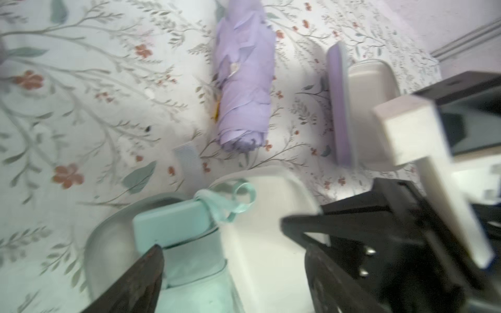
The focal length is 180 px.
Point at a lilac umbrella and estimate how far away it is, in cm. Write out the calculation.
Pixel: (246, 38)
Opposite edges: (218, 74), (272, 77)
Span in the image = √((272 − 218)² + (77 − 74)²) = 54 px
Real span ≈ 5.6 cm
Distance from the camera = focal length × real span ÷ span in the image = 180 × 5.6 ÷ 54 = 18.7 cm
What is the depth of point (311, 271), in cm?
8.8
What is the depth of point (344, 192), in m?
0.257
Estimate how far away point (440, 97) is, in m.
0.086
